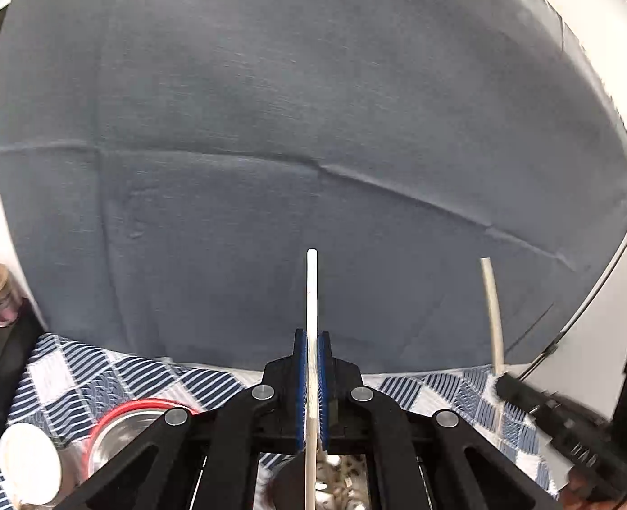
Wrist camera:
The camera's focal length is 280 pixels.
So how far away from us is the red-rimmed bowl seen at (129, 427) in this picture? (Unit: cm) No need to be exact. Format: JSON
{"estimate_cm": 22}

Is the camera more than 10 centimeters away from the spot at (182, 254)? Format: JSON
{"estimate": true}

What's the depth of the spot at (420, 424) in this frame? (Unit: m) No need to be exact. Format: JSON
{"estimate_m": 0.06}

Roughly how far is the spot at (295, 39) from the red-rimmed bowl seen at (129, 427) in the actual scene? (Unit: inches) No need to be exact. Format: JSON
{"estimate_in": 16}

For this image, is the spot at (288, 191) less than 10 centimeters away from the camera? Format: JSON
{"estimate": false}

